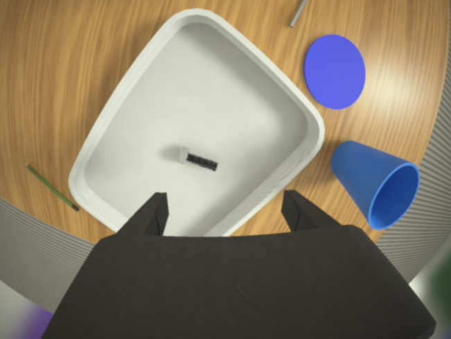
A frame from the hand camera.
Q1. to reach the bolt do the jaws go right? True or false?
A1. False.

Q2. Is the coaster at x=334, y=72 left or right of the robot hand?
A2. Right.

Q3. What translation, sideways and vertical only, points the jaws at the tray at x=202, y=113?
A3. Left 1.9 cm and up 4.3 cm.

